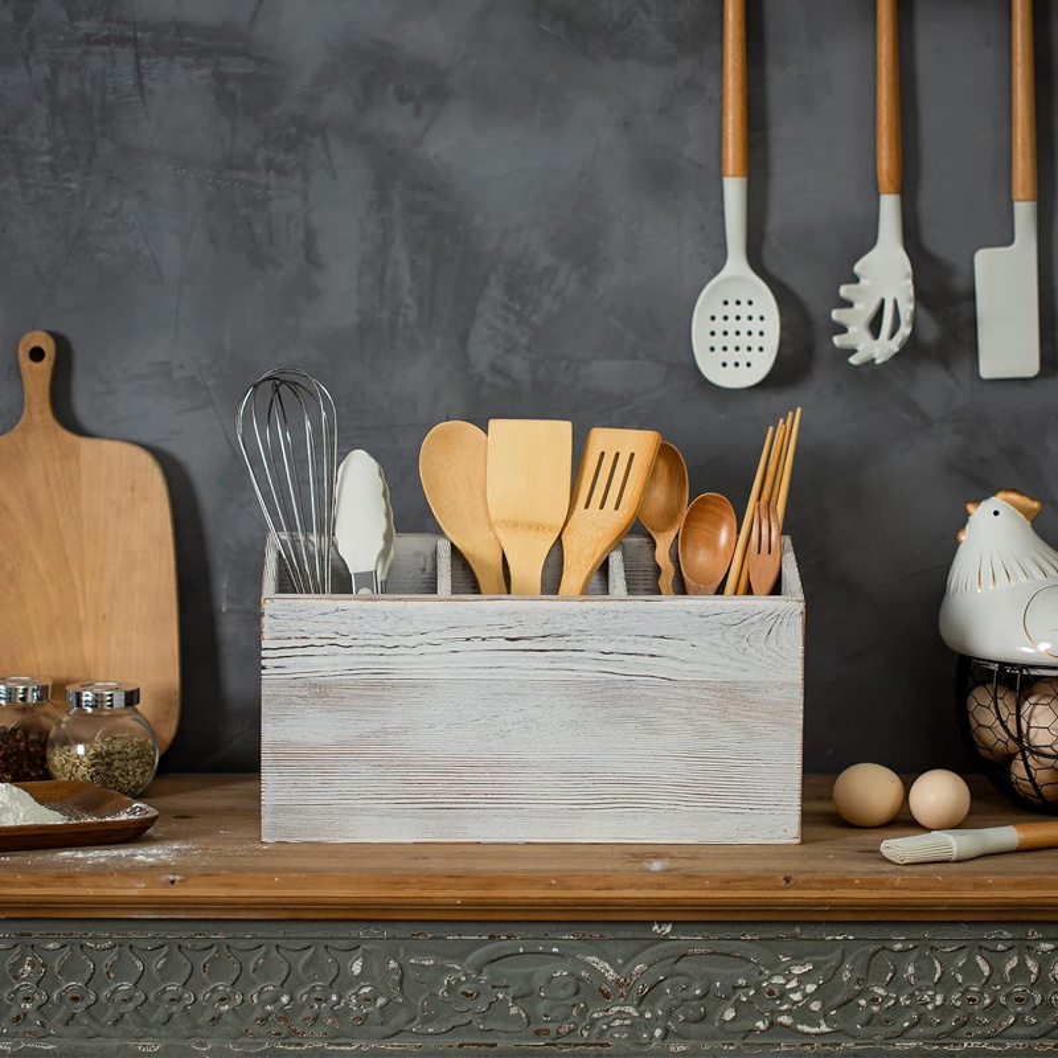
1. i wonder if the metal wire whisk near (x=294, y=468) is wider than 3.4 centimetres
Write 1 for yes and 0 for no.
1
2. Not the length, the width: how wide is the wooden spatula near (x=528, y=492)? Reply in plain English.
Just about 5 centimetres.
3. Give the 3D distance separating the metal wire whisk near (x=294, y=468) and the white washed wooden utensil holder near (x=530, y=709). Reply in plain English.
34 centimetres or so.
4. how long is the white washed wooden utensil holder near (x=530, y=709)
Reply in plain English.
Best guess, 34 centimetres.
